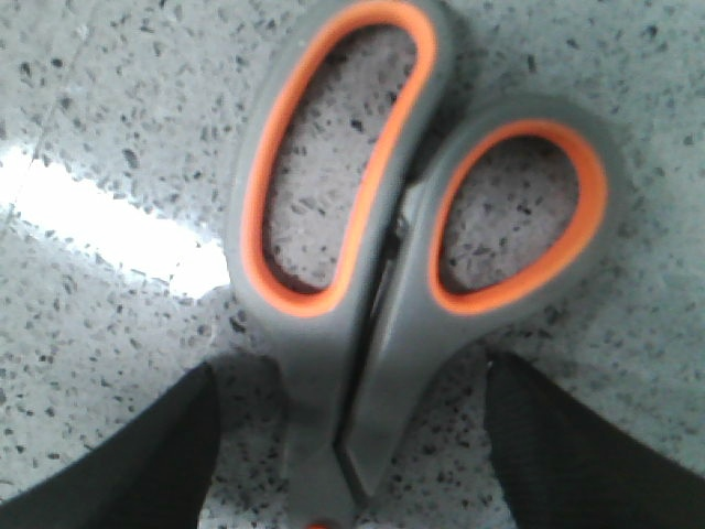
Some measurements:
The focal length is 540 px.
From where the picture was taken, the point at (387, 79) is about 4.5 inches away.
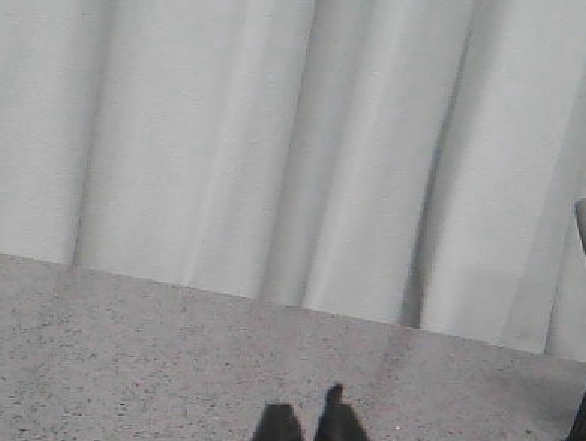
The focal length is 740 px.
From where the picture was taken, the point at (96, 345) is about 18.8 inches away.
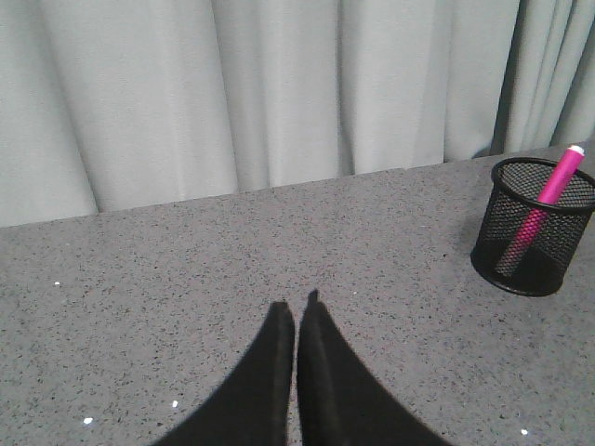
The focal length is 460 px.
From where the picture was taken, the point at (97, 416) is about 12.3 inches away.
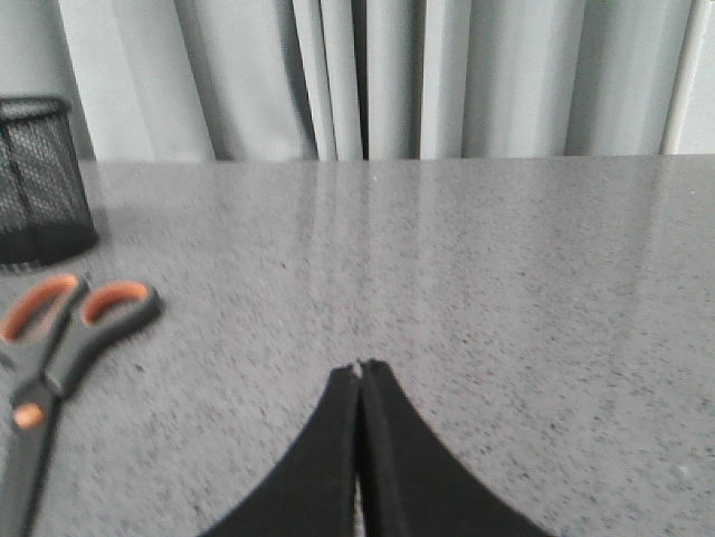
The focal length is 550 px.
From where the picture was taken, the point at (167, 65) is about 22.4 inches away.
